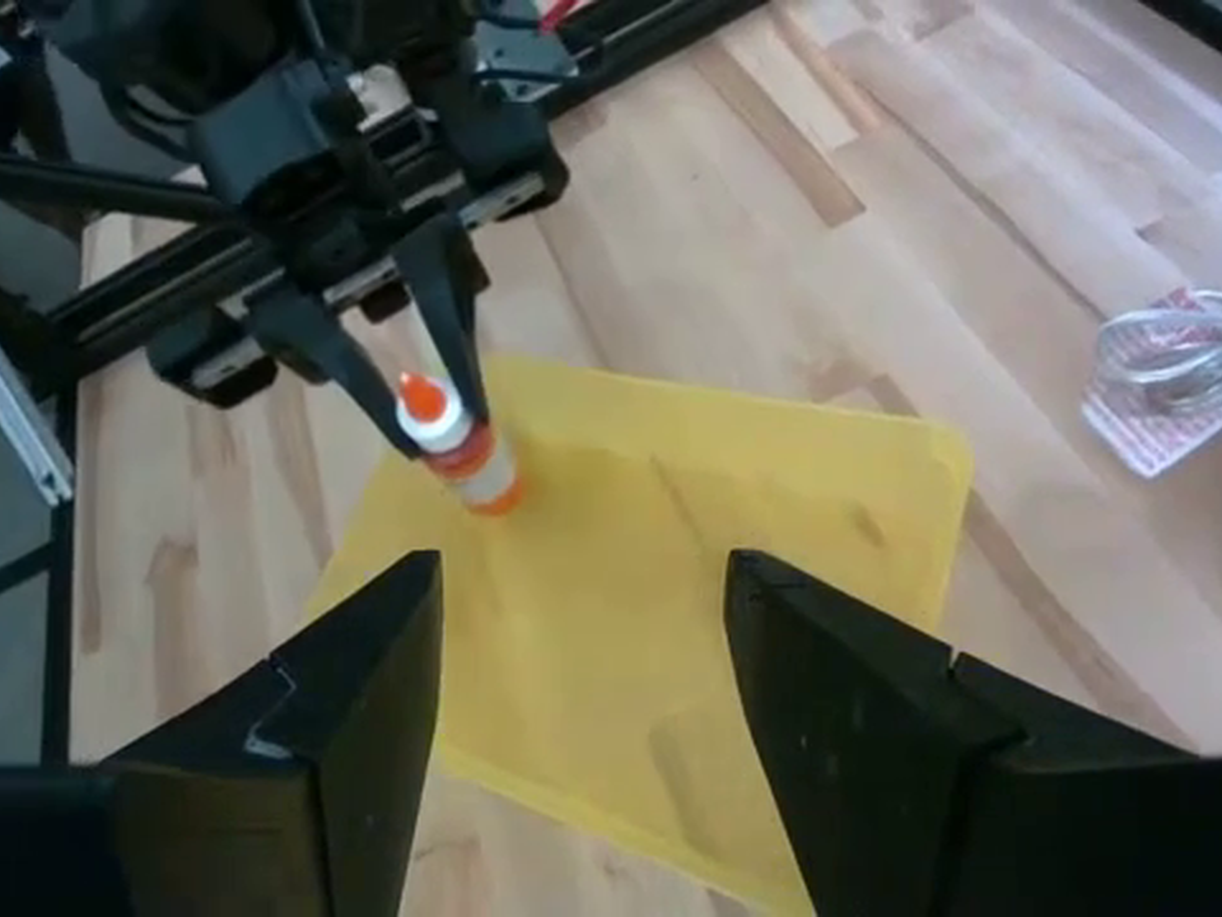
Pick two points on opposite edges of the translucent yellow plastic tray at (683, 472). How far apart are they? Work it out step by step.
True size ≈ 19.8 cm
Opposite edges: (539, 808), (717, 394)
Size in pixels = √((717 - 539)² + (808 - 394)²) = 451 px
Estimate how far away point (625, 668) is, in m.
0.382
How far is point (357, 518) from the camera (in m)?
0.451
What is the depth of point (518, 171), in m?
0.329
